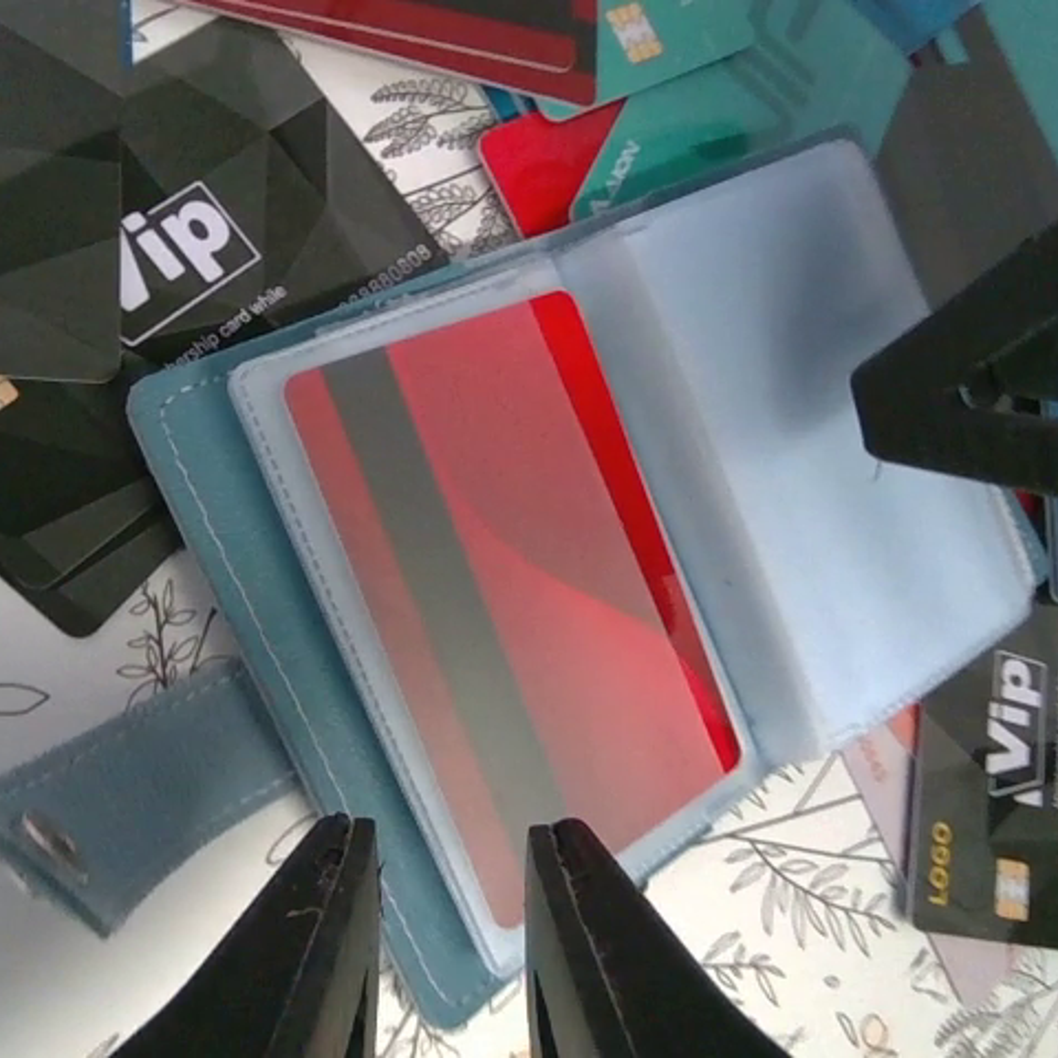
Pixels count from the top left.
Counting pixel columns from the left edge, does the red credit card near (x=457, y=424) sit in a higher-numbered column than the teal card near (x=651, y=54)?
No
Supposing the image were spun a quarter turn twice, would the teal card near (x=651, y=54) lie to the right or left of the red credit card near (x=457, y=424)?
Left
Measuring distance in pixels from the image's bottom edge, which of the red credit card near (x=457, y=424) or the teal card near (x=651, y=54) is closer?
The red credit card
